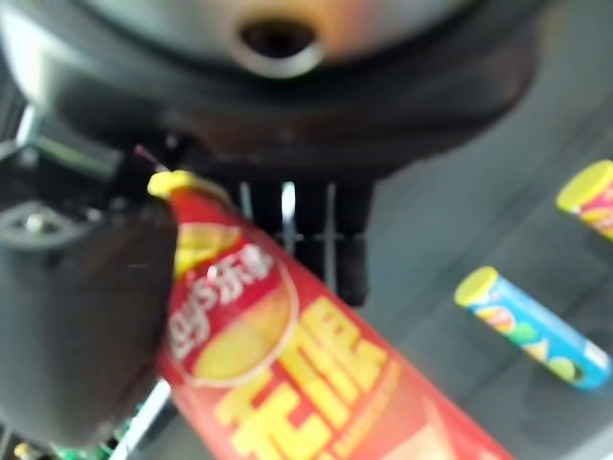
distant one of pixel [414, 209], pixel [377, 346] ... Pixel [414, 209].
pixel [259, 370] z distance from camera ... 3 inches.
range pixel [152, 165] to pixel [227, 247] ... 1 inch.
pixel [227, 247] camera depth ... 3 inches.
depth of pixel [233, 291] ... 3 inches.
3D distance between pixel [233, 291] and pixel [414, 209] ... 20 inches.
pixel [274, 415] depth from viewpoint ... 3 inches.
